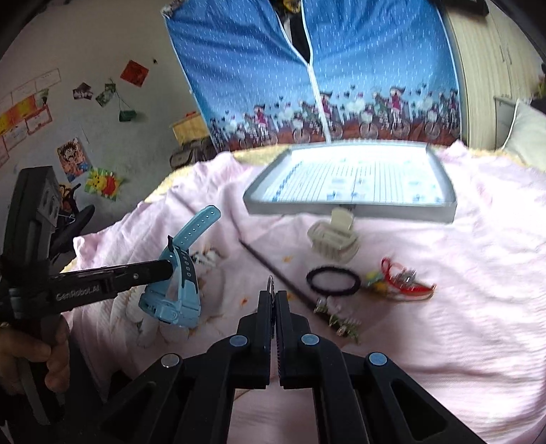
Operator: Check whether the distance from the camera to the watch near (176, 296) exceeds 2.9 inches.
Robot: yes
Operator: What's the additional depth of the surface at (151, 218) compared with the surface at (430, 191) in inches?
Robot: 5.4 inches
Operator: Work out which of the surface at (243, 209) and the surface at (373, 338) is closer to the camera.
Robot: the surface at (373, 338)
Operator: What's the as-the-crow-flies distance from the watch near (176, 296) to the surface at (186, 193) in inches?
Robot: 15.4 inches
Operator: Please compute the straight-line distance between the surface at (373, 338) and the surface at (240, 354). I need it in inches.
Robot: 4.9 inches
